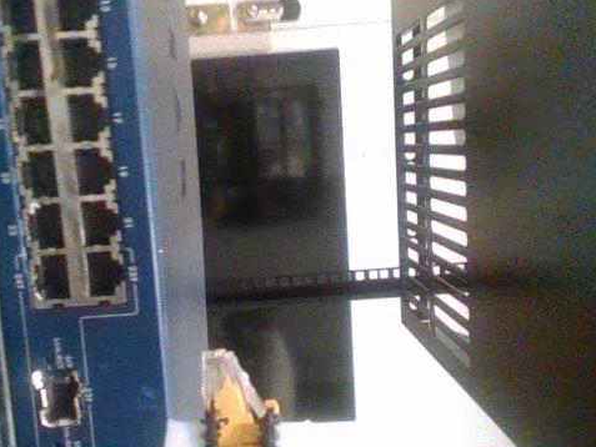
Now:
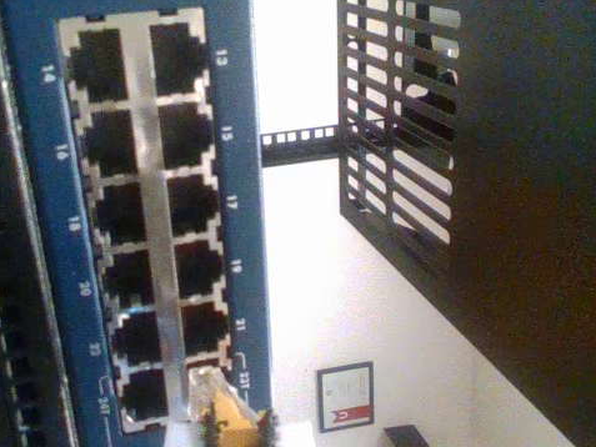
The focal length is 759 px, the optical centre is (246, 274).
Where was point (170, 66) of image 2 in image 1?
[68, 11]
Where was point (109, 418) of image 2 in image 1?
[23, 293]
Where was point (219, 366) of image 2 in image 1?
[112, 259]
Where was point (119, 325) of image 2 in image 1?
[31, 211]
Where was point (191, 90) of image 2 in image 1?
[83, 28]
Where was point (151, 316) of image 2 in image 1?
[57, 207]
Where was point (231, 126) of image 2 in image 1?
[114, 57]
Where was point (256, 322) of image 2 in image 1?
[140, 219]
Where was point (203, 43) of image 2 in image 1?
out of view
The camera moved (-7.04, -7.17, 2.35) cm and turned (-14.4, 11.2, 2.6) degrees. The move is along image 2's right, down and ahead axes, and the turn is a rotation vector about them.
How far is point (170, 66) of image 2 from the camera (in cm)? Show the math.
Same point in image 1: (68, 11)
Lens distortion: small
Without the rotation = (68, 11) rotated by (14.4, -11.2, -2.6) degrees = (-157, -247)
Shift in x = -157 - 170 = -327 px
Pixels from centre = -157 - 246 = -403 px
Depth = (focal length · move right - pixels from centre · move ahead) / shift = (759 · (-7.04) - (-403) · 2.35) / (-327) = (-5343.36 - (-947.05)) / (-327) = -4396.31 / (-327) = 13.4 cm
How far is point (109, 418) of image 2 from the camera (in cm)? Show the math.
Same point in image 1: (23, 293)
Lens distortion: small
Without the rotation = (23, 293) rotated by (14.4, -11.2, -2.6) degrees = (-163, 107)
Shift in y = 107 - 418 = -311 px
Pixels from centre = 107 - 274 = -167 px
Depth = (focal length · move down - pixels from centre · move ahead) / shift = (759 · (-7.17) - (-167) · 2.35) / (-311) = (-5442.03 - (-392.45)) / (-311) = -5049.58 / (-311) = 16.2 cm
